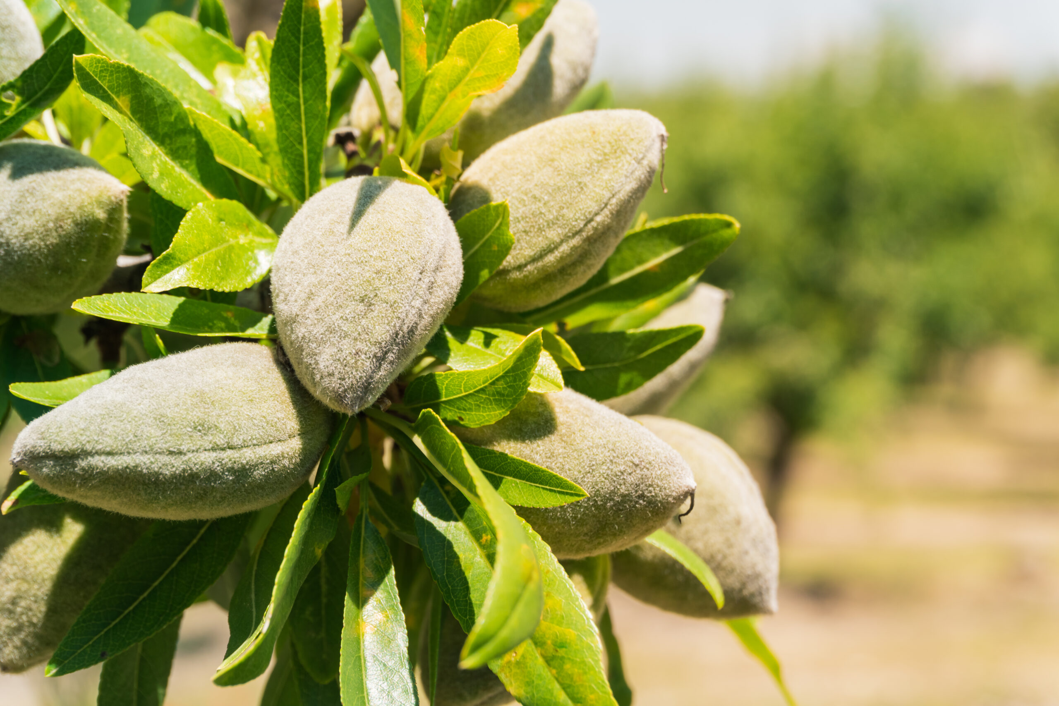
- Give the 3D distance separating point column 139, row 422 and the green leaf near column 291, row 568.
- Somewhere around 2.6 centimeters.
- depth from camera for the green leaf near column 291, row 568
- The depth is 14.4 centimeters.
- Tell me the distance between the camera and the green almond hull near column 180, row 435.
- 14.4 centimeters, roughly.
